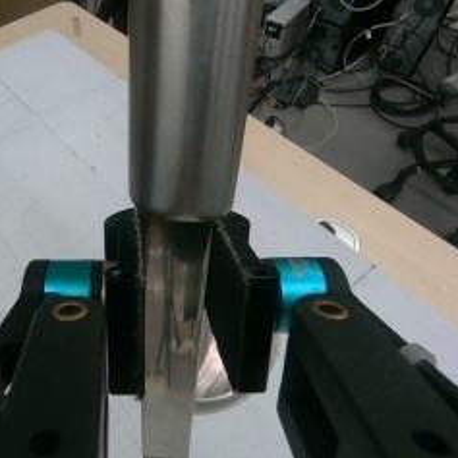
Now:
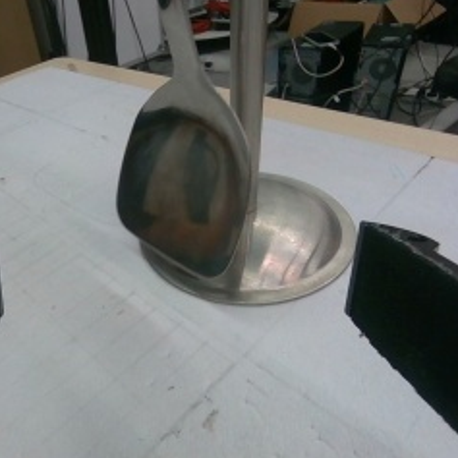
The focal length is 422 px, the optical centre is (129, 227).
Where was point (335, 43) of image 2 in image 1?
out of view
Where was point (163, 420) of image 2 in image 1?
out of view
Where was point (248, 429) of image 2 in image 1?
out of view
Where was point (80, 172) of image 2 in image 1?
[65, 219]
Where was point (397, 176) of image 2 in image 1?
hidden
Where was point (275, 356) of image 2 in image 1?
out of view
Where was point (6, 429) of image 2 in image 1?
out of view
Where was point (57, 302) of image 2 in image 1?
hidden
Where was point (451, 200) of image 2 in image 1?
hidden
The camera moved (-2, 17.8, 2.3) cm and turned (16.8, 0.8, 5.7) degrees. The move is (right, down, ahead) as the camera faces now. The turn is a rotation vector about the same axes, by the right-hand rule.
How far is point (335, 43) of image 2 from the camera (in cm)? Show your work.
Match in image 1: out of view, so can't triangulate
Depth by eye ≈ 142.1 cm
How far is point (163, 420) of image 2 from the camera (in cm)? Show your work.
Match in image 1: out of view, so can't triangulate
Depth by eye ≈ 19.4 cm
